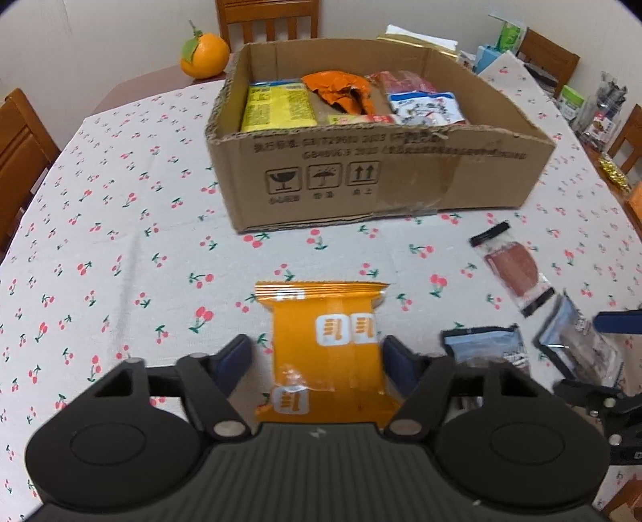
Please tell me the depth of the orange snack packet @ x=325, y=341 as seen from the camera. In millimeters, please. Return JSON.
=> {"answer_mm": 144}
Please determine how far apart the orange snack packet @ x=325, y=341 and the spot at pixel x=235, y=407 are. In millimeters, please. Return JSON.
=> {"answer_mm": 60}
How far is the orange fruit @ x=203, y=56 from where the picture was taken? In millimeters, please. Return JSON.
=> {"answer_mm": 341}
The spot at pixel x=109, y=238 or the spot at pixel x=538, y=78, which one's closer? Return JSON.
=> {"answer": "spot at pixel x=109, y=238"}
